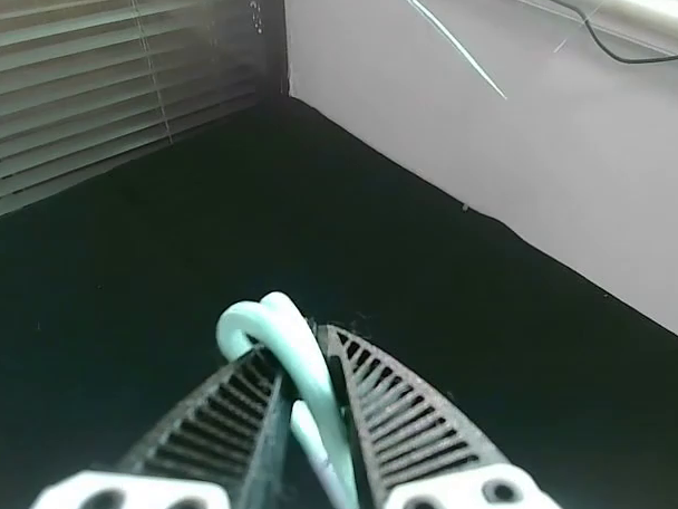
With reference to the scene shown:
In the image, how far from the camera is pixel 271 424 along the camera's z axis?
0.098m

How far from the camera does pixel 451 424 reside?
0.093 meters

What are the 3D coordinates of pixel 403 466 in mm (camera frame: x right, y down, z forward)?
(11, 36, 85)

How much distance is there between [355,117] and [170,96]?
0.887 ft

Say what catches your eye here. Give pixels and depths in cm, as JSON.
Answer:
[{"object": "wall", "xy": [490, 136], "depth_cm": 52.3}]

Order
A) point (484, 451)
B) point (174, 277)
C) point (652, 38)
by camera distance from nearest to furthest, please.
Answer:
point (484, 451)
point (652, 38)
point (174, 277)

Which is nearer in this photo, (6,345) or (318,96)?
(6,345)

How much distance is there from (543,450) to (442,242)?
0.244 m

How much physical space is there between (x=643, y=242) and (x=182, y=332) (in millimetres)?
432

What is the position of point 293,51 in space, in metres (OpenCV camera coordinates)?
(-0.067, -0.300, 0.753)

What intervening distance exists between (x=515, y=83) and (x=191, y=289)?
37.4 centimetres

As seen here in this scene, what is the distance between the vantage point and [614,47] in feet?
1.222

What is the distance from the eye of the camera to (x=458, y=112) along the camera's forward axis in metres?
0.542

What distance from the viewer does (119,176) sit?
2.182 feet

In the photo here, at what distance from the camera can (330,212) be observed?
60.5 centimetres

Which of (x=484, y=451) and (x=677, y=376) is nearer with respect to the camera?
(x=484, y=451)

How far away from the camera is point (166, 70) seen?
0.717 metres

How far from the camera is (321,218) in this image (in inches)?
23.56
